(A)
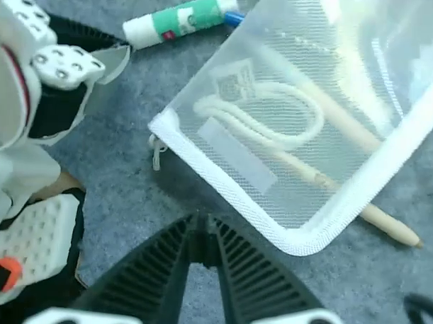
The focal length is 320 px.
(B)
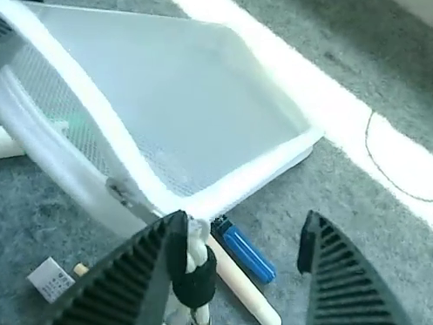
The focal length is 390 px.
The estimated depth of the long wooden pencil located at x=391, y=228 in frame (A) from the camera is 196 mm.
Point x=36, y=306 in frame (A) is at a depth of 228 mm.
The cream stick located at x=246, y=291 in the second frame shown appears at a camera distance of 234 mm.
